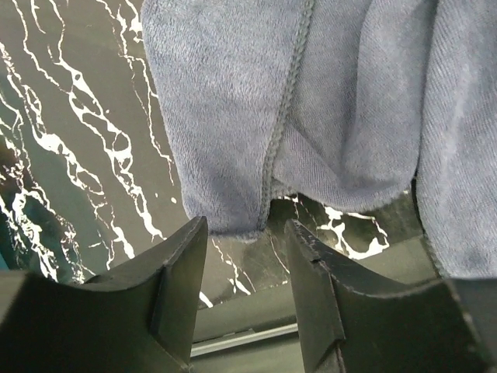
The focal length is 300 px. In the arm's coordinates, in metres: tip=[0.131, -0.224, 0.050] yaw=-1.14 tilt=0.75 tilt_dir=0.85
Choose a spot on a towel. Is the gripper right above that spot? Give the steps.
Towel: pixel (327, 100)
Spot straight below the gripper: (262, 215)
Gap right in the image ~ 0.031 m
Gap up in the image ~ 0.064 m
Image right, in the arm's axes = (cos(yaw), sin(yaw)) = (cos(-1.14), sin(-1.14)) = (0.418, -0.909)
Image up, in the arm's axes = (-sin(yaw), cos(yaw)) = (0.909, 0.418)
Move = gap right * image right + gap up * image up = 0.031 * (0.418, -0.909) + 0.064 * (0.909, 0.418) = (0.071, -0.001) m
Goal = tip + move = (0.131, -0.224) + (0.071, -0.001) = (0.202, -0.225) m
Length of the move = sqrt(0.071**2 + (-0.001)**2) = 0.071 m
Lined up (within 0.02 m)? 0.071 >= 0.02, so no
